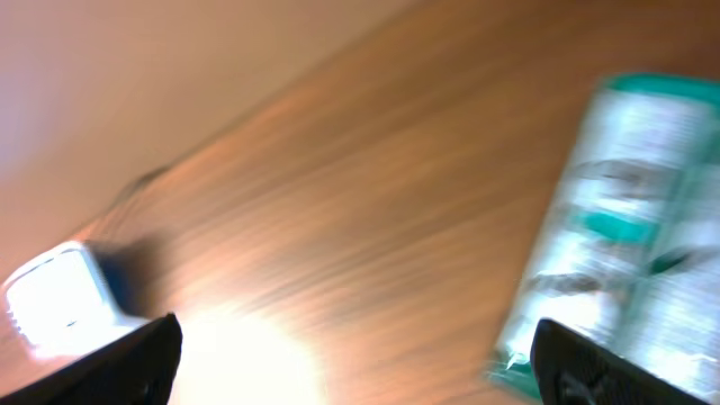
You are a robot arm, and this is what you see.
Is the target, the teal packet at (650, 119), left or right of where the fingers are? right
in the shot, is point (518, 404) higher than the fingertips no
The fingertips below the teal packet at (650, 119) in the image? yes
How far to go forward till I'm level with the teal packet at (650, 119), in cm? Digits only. 24.2
